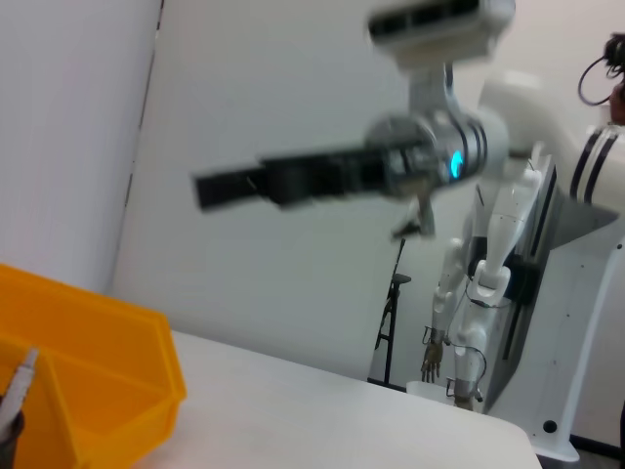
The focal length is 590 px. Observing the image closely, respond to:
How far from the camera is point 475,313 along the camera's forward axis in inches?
72.19

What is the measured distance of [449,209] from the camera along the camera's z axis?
262.5cm

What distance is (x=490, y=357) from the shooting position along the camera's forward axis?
1950 millimetres

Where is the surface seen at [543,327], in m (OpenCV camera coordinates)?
(0.764, 0.293, 1.931)

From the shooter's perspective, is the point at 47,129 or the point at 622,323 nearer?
the point at 47,129

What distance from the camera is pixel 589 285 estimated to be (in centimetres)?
190.9

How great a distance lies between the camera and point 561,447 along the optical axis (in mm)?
1931

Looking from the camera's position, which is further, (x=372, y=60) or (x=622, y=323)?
(x=622, y=323)

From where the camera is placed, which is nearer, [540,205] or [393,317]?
[540,205]

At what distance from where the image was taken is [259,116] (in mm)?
815

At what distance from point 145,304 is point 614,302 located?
2.35m

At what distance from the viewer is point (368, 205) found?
0.81 metres

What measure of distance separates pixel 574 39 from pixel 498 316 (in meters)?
1.42

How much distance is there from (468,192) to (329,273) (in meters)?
1.92

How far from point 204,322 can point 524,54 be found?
230.6cm

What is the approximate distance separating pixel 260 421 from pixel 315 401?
0.10 metres

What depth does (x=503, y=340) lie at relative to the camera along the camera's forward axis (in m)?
1.94

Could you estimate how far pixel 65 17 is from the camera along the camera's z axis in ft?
2.01

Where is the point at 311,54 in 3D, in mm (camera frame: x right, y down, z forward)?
(7, -243, 794)

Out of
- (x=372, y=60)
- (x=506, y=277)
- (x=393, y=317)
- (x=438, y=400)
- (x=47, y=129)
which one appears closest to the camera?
(x=47, y=129)

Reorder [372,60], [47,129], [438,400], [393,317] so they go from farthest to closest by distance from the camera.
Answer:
[393,317], [438,400], [372,60], [47,129]

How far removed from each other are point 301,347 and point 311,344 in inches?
0.58

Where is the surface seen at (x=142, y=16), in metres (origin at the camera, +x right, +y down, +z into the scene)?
(-0.207, -0.280, 0.759)
